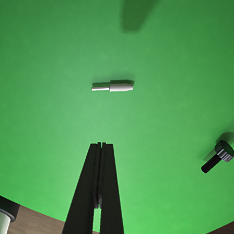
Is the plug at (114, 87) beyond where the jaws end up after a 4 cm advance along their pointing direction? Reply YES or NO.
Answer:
YES
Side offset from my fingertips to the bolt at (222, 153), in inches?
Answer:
5.5 in to the right or so.
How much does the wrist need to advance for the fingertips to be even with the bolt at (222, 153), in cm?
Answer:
Approx. 6.8 cm.
